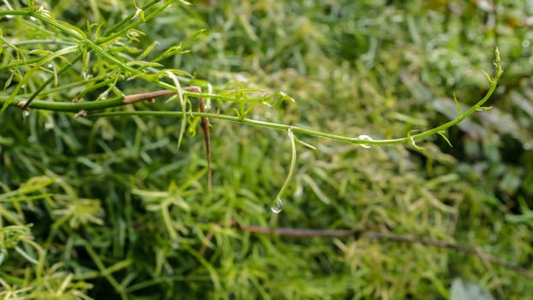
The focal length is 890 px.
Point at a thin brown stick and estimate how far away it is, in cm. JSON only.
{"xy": [206, 132], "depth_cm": 25.2}
